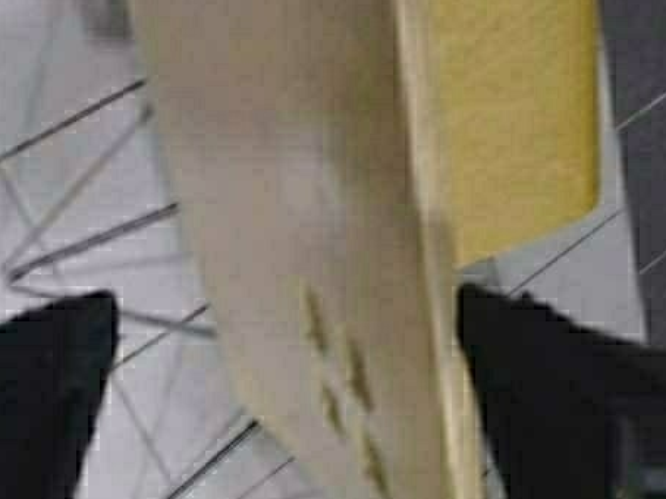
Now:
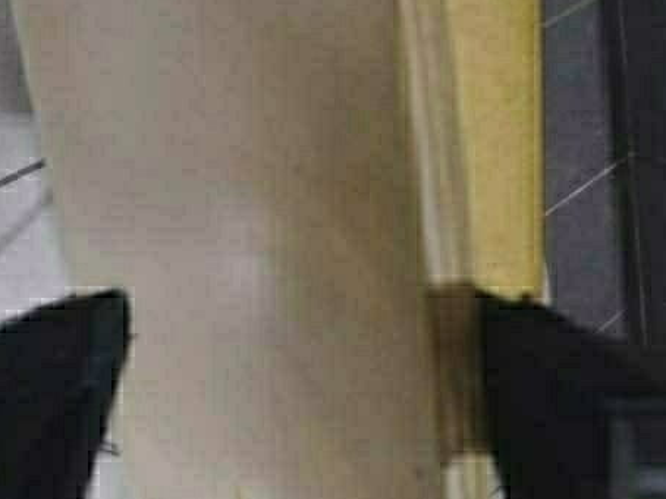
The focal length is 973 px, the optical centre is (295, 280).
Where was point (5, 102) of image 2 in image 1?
[102, 29]
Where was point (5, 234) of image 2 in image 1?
[106, 151]
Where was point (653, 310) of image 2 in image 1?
out of view
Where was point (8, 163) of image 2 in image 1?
[112, 83]
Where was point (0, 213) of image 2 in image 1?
[102, 132]
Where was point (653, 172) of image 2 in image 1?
out of view
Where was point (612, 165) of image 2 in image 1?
out of view
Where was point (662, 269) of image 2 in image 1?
out of view
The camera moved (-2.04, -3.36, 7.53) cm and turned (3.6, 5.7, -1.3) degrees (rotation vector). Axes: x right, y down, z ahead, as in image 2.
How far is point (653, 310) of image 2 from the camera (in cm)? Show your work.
Match in image 1: out of view, so can't triangulate
Depth by eye ≈ 158.7 cm
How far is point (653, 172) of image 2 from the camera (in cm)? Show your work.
Match in image 1: out of view, so can't triangulate
Depth by eye ≈ 146.4 cm
